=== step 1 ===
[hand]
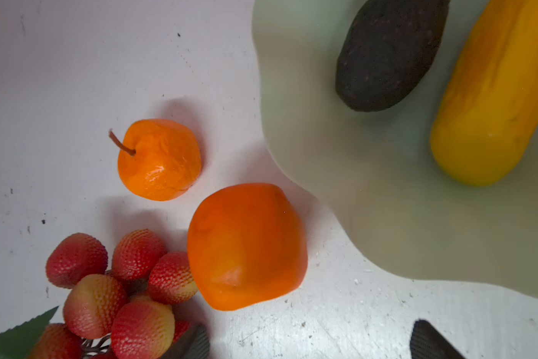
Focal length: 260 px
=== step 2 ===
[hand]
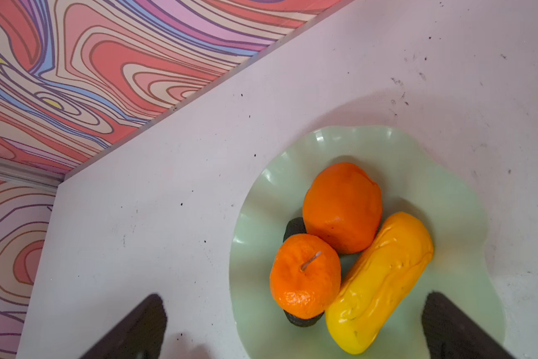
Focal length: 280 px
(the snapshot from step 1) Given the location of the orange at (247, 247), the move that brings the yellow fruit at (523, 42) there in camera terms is 0.13 meters to the left, 0.09 meters down and 0.02 meters forward.
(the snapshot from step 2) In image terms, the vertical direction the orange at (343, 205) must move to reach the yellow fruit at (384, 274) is down.
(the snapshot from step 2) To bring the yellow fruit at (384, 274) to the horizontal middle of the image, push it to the left.
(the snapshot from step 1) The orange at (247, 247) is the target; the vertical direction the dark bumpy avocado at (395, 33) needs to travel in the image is down.
